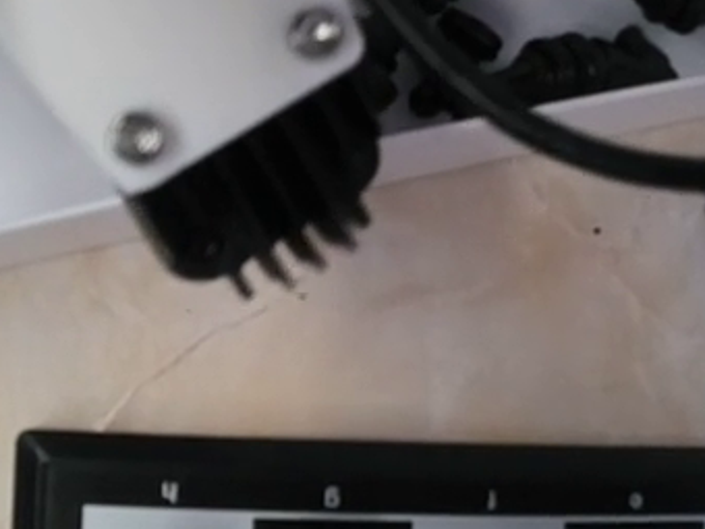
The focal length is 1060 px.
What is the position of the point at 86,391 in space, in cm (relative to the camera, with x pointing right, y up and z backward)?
(-5.6, -2.6, -21.7)

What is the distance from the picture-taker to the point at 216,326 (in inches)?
8.80

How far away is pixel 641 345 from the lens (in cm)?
23.7

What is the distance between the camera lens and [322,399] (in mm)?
224

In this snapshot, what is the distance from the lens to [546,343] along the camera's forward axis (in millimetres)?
233

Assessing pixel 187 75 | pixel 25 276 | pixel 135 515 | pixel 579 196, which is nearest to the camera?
pixel 187 75

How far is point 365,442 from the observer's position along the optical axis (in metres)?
0.21

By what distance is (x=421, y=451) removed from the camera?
0.21m

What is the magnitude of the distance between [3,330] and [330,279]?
71 millimetres

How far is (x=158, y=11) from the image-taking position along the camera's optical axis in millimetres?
122

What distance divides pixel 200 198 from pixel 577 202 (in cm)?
13.0

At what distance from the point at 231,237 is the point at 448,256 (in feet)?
0.35

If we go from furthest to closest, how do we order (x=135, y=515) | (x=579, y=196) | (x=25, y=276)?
(x=579, y=196) → (x=25, y=276) → (x=135, y=515)

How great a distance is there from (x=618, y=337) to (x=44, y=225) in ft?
0.42

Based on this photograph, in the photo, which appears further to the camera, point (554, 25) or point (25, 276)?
point (554, 25)

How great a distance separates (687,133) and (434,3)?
0.07 m

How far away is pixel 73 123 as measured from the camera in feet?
0.40

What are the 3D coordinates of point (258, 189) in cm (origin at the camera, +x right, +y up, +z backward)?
(-1.2, 1.0, -13.4)

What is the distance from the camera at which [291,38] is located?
0.13m

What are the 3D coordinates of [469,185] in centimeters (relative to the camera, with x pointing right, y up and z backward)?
(2.6, 1.8, -23.7)

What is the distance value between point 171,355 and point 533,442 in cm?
8.1

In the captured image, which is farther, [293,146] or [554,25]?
[554,25]

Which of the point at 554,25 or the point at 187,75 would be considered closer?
the point at 187,75
